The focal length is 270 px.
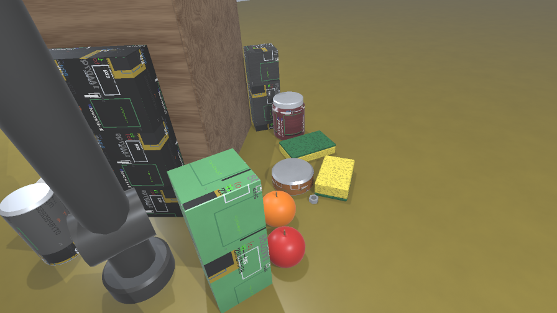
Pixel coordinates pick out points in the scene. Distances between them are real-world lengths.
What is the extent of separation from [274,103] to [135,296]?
0.467 metres

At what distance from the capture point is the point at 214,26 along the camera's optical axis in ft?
1.578

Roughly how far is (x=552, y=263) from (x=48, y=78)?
636mm

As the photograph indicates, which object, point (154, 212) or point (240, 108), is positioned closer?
point (154, 212)

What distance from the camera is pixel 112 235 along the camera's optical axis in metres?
0.319

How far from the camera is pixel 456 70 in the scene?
1.046 metres

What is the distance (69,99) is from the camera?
22.2cm

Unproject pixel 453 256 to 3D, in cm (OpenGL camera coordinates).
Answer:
(26.5, -15.1, -41.5)

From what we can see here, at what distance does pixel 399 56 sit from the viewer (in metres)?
1.218

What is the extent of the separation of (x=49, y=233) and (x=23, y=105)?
297 millimetres

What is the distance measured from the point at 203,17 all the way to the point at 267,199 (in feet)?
1.017

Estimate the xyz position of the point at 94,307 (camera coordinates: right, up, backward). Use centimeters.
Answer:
(-25.4, -20.9, -37.8)

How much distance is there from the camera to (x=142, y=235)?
1.119 feet

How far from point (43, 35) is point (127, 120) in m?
0.178

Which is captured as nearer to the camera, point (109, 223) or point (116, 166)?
point (109, 223)

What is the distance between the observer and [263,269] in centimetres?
36.2

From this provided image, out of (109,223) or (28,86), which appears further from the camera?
(109,223)

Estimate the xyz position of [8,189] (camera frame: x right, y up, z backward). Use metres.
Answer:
(-0.588, -0.072, -0.596)

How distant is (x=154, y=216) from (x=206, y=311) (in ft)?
0.710

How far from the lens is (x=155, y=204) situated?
19.22 inches

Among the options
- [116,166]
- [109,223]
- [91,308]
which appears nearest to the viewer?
[109,223]

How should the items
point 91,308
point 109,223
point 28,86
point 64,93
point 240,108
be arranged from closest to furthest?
point 28,86 < point 64,93 < point 109,223 < point 91,308 < point 240,108

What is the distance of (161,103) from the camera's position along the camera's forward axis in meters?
0.423
